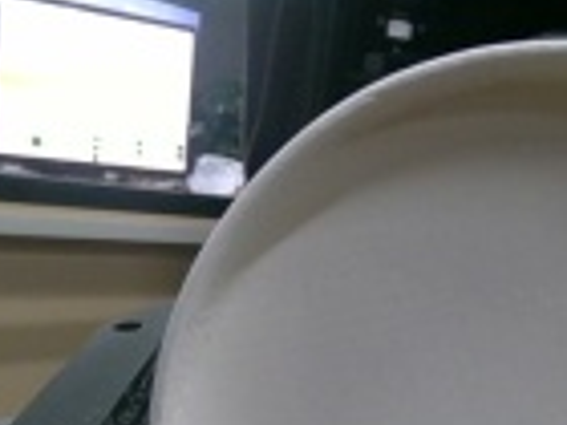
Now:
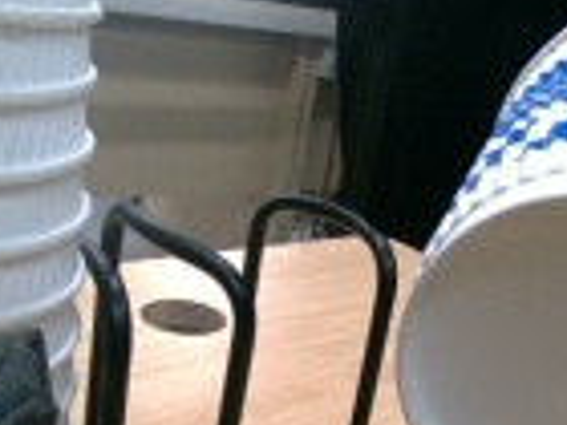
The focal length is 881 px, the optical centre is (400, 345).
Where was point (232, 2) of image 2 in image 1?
[132, 218]
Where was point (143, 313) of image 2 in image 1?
out of view
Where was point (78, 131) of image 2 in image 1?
out of view
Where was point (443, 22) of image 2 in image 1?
hidden
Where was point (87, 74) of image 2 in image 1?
out of view
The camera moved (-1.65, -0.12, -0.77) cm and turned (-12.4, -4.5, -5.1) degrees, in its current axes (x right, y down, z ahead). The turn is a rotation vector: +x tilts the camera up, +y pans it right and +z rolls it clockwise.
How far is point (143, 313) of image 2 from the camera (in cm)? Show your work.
Match in image 1: out of view, so can't triangulate
Depth: about 50.7 cm
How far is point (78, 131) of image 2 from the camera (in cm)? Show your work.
Match in image 1: out of view, so can't triangulate
Depth: about 19.1 cm
